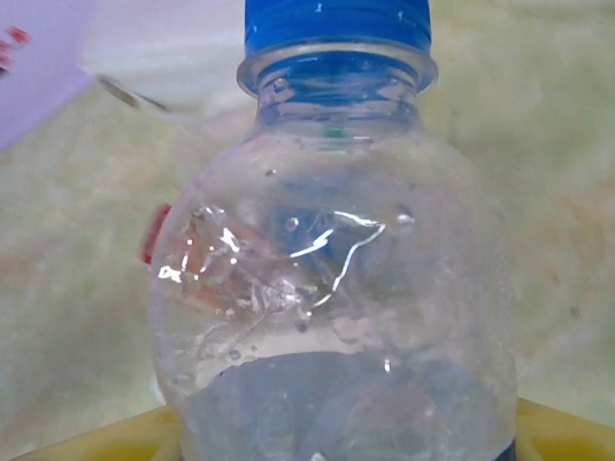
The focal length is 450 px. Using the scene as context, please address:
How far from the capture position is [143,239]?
0.425m

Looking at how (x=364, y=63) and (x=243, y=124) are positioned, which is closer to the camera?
(x=364, y=63)

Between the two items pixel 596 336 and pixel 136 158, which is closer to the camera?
pixel 596 336

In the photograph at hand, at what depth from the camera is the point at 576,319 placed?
21.0 centimetres

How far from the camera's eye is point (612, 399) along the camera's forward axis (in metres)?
0.192

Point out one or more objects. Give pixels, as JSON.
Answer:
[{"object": "clear plastic bottle", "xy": [331, 306]}]

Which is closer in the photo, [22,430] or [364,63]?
[364,63]

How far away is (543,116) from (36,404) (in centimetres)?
49.0

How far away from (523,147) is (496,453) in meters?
0.229

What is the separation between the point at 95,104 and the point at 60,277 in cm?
22.5

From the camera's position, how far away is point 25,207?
1.909 feet

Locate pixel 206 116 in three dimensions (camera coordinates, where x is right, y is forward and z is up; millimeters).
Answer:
(-73, 332, 83)

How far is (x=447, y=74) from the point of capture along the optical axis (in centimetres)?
29.9

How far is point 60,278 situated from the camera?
0.482 metres

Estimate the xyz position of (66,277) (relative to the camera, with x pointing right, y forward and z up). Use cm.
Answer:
(-25.0, 47.7, -4.9)

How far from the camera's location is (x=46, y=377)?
0.437m

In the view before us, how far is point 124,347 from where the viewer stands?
1.275 ft

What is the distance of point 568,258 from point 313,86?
0.630ft
